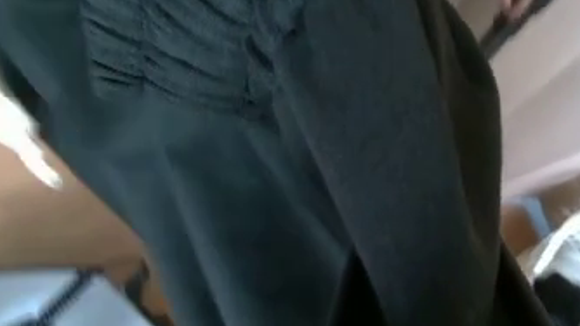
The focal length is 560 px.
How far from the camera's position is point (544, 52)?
2.864 feet

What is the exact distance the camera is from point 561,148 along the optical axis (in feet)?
3.031

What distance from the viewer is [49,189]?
3.897ft

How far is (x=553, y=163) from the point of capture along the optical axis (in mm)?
970

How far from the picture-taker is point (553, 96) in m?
0.909

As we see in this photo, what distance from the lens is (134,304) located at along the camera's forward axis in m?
0.884

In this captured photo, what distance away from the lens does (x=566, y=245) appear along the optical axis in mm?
1142
